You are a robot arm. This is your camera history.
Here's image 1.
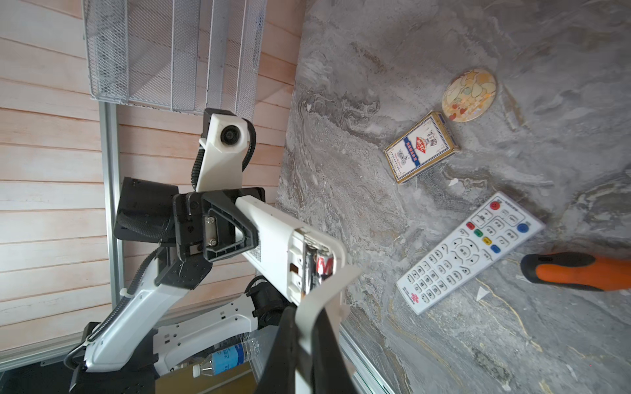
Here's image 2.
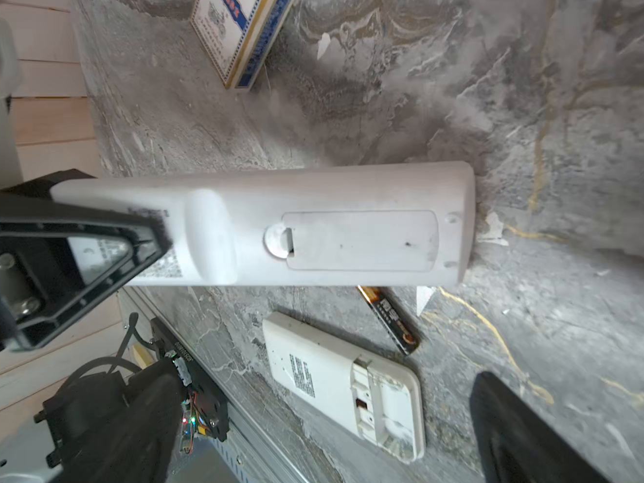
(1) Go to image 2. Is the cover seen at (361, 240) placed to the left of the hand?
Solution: No.
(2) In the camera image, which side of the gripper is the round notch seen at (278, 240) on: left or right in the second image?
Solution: Left.
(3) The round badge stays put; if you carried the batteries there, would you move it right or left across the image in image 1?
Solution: Right.
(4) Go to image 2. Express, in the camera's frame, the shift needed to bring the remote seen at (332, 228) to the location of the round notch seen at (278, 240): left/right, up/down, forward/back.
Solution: 21 mm left; 5 mm down; 5 mm forward.
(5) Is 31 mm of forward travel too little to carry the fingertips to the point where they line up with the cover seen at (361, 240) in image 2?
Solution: Yes.
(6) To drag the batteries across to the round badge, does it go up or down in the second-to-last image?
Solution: Up.
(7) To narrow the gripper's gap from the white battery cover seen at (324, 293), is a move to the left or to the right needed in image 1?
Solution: Right.
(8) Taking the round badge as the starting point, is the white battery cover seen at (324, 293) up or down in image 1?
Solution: Down.
